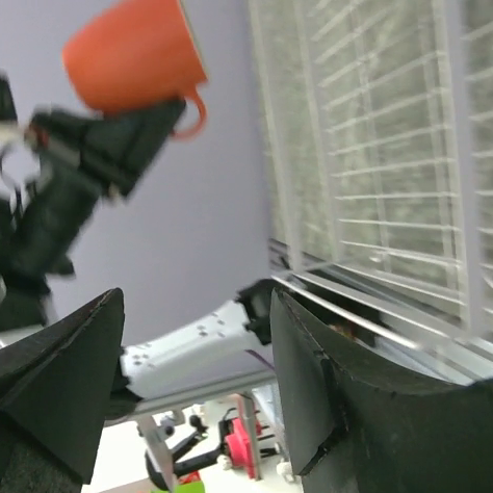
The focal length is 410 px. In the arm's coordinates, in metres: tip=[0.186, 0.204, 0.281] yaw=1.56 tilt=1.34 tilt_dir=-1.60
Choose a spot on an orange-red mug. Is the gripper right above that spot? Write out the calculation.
Orange-red mug: at (133, 59)
Where the gripper would land: right of the picture
Error right in the picture ≈ -0.240 m
Error up in the picture ≈ -0.018 m
Picture right, in the arm's axes = (cos(yaw), sin(yaw)) = (cos(1.56), sin(1.56)) = (0.011, 1.000)
Picture up, in the arm's axes = (-sin(yaw), cos(yaw)) = (-1.000, 0.011)
Move = error right * picture right + error up * picture up = -0.240 * (0.011, 1.000) + (-0.018) * (-1.000, 0.011) = (0.015, -0.240) m
Target = tip + move = (0.186, 0.204) + (0.015, -0.240) = (0.201, -0.036) m
Distance to move = sqrt(0.015^2 + (-0.240)^2) = 0.240 m
Lined up (within 0.02 m)? 0.240 >= 0.02, so no
